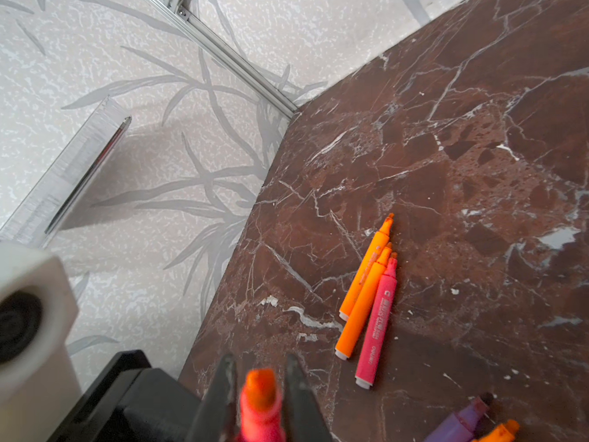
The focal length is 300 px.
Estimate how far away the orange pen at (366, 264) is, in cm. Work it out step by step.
Real size ≈ 12.2 cm
Endpoints: (340, 316), (393, 215)
Size in the image = sqrt((393 - 340)^2 + (316 - 215)^2) = 114 px
Depth = focal length * real size / size in the image = 300 * 12.2 / 114 = 32.1 cm
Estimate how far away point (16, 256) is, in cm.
8.3
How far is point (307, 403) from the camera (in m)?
0.07
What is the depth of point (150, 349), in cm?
64.1
